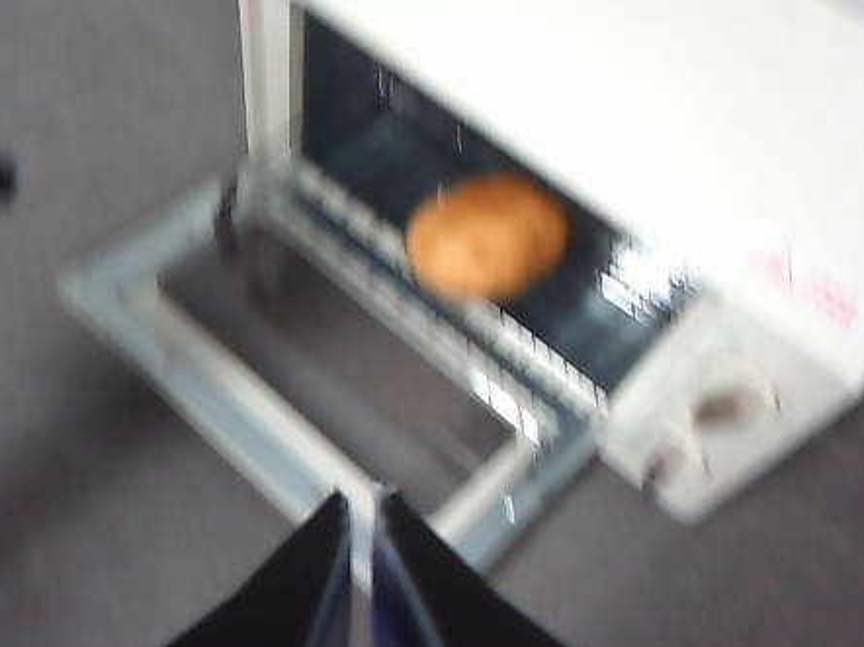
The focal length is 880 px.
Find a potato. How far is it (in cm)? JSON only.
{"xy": [485, 233], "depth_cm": 50.2}
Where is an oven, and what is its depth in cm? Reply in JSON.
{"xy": [653, 110], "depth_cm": 39.1}
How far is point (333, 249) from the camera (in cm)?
60.0
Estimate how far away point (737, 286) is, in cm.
35.8
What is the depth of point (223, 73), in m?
0.67
